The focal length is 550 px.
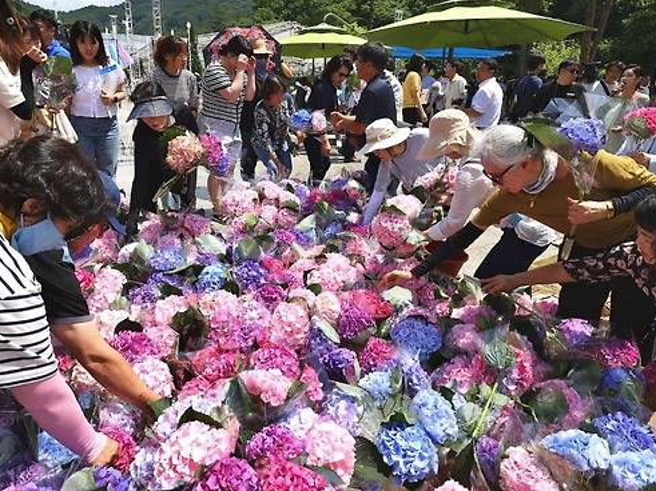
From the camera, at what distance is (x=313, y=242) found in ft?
9.59

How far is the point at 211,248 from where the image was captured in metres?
2.67

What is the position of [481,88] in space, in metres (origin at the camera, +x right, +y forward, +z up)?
(1.66, 6.13, 1.71)

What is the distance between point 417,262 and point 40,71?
2451 millimetres

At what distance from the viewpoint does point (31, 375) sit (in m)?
1.05

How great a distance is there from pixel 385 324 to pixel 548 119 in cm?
105

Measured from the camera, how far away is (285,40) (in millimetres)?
10360

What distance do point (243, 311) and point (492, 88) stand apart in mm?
4983

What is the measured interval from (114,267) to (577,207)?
1.95m

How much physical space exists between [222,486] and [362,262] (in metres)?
1.63

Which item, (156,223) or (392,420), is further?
(156,223)

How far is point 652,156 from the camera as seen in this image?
296cm

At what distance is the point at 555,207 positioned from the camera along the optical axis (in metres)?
2.26

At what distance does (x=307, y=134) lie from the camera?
4918 mm

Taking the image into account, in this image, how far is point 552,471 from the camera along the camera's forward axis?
139 cm

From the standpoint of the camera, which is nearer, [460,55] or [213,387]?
[213,387]

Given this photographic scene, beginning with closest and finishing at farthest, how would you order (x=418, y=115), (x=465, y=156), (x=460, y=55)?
(x=465, y=156) → (x=418, y=115) → (x=460, y=55)

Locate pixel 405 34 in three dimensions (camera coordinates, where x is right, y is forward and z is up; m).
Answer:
(0.81, 5.92, 2.25)

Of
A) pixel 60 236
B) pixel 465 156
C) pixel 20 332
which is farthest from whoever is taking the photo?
pixel 465 156

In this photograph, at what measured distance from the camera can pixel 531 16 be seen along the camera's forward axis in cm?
490

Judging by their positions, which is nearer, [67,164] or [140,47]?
[67,164]

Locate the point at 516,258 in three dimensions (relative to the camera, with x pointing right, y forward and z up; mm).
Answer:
(932, 2794, -64)

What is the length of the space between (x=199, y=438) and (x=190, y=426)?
0.05 metres
